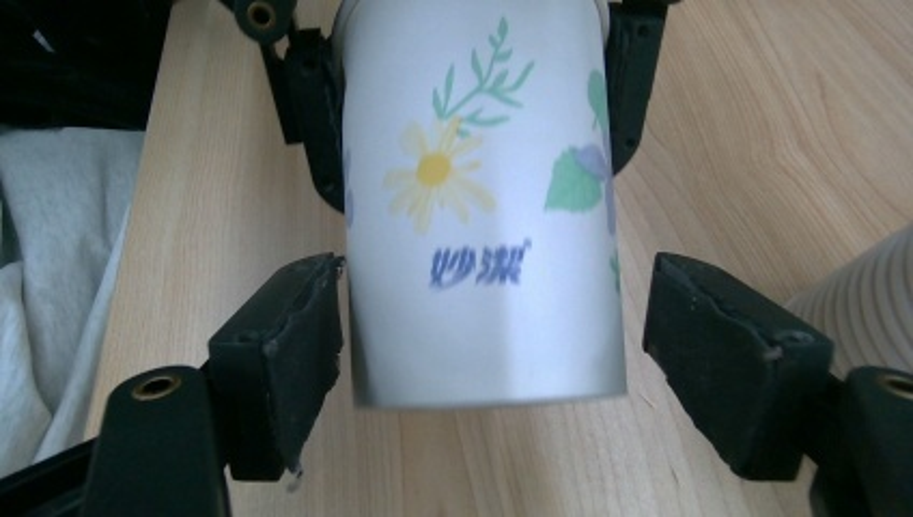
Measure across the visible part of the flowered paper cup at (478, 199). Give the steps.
Actual span ≈ 5.3 cm
Opposite edges: (346, 207), (610, 192)
Apparent span = √((610 − 346)² + (207 − 192)²) = 264 px
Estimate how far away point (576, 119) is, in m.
0.09
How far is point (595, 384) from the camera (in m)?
0.09
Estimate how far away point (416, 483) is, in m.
0.16
